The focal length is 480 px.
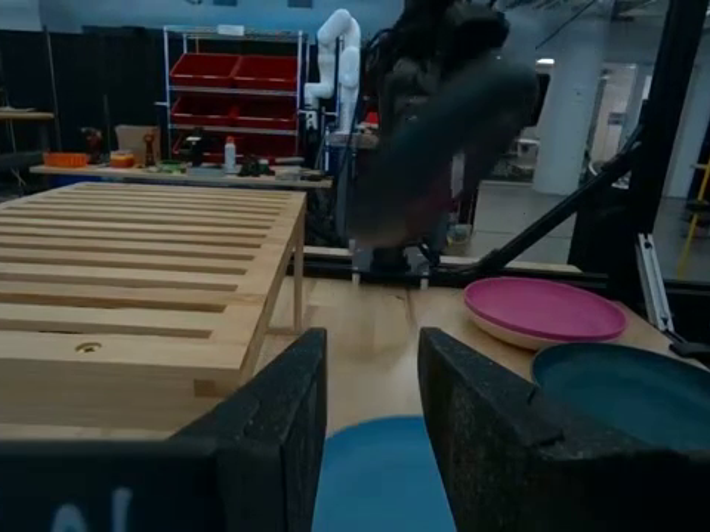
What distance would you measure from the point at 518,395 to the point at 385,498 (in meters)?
0.272

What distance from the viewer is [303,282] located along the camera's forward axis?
73.2 centimetres

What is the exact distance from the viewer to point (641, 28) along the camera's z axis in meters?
4.234

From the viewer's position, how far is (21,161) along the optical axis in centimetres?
316.1

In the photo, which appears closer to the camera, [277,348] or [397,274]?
[277,348]

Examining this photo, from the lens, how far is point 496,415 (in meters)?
0.069

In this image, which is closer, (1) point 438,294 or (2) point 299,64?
(1) point 438,294

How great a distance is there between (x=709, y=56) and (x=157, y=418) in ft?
17.245

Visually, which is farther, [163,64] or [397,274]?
[163,64]

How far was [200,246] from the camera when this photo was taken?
0.953 feet

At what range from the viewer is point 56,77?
380.5 centimetres

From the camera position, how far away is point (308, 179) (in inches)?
115.72

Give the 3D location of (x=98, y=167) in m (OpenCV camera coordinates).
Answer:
(-1.633, -0.625, 2.979)

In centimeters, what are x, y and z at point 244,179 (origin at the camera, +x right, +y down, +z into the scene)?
(-65.0, -50.8, 280.1)

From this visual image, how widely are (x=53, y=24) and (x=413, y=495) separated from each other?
4997 millimetres

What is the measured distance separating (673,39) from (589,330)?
0.402 metres

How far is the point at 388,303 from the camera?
67.6 cm

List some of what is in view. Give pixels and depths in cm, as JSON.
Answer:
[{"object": "magenta plate", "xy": [545, 309], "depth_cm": 64.7}]
